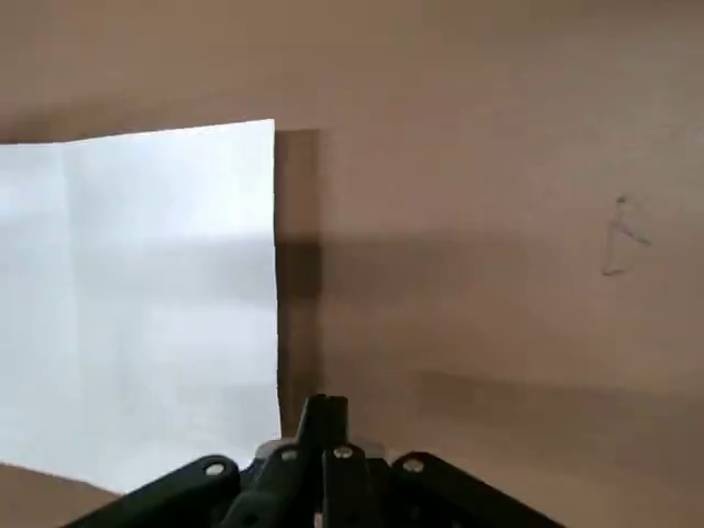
Q1. the point at column 675, row 488 or the point at column 77, row 81 nearer to camera
A1. the point at column 675, row 488

Q2. From where this photo was taken, how far away is the point at column 602, row 68? Roughly is fine. Spell it out.
A2. six inches

Q3. What's the depth to the point at column 190, row 337? Roughly is fine. Spell it out.
A3. nine inches

Q4. Are the camera and the point at column 441, row 176 separated by more than 4 inches? Reply YES or NO.
A4. YES

Q5. So how far away from us is the point at column 205, row 231 in this picture? Roughly is fine. Spell it out.
A5. nine inches

Q6. Could you check if the point at column 163, row 391 is closer to the camera than 7 inches? Reply YES or NO.
A6. NO

